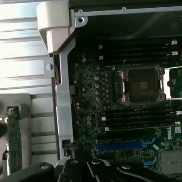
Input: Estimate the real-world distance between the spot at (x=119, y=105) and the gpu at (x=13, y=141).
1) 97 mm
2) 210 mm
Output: 2)
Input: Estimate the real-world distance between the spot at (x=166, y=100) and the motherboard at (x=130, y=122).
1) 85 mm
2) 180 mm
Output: 1)
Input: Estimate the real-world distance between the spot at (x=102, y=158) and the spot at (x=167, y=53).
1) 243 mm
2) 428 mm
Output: 1)
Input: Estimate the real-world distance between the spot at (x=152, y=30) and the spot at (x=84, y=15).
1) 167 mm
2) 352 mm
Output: 1)
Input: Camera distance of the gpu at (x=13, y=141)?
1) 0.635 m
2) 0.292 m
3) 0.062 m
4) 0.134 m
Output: 2)
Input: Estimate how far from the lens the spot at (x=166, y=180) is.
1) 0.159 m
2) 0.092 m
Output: 2)
